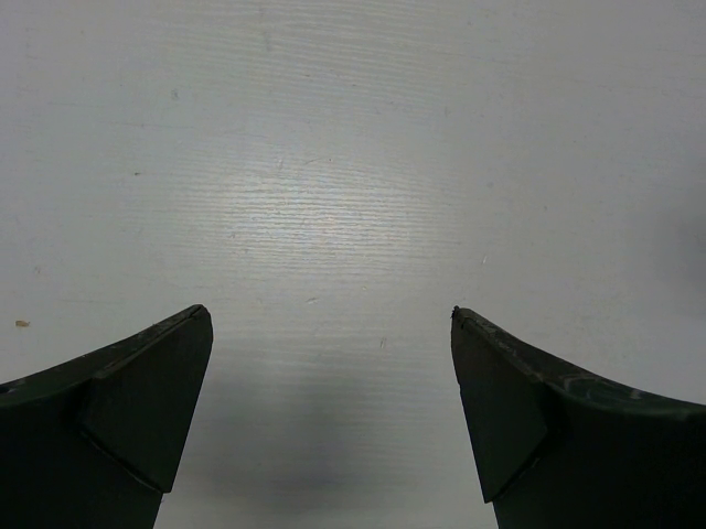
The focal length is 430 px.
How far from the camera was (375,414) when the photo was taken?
256mm

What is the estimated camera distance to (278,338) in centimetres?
25.1

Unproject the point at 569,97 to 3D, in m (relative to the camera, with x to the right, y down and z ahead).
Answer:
(0.153, -0.116, 0.291)

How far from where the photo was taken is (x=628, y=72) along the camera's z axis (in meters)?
0.300

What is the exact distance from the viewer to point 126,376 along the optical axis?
0.304 ft

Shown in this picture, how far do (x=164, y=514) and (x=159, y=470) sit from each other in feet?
0.526

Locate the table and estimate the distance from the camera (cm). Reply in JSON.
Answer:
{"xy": [353, 164], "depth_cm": 26.6}

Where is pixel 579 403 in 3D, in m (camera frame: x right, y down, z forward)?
(0.037, 0.021, 0.068)

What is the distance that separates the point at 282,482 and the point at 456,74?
27.3 centimetres

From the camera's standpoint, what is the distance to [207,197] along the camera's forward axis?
0.825 ft

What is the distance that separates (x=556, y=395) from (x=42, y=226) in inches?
10.43

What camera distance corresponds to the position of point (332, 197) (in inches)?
10.32

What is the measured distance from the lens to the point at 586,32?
11.69 inches

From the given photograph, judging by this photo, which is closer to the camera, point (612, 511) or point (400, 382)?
point (612, 511)

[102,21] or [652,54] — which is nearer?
[102,21]

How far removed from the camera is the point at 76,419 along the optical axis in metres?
0.076

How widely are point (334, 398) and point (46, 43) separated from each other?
26.2 cm

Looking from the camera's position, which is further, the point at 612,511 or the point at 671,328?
the point at 671,328
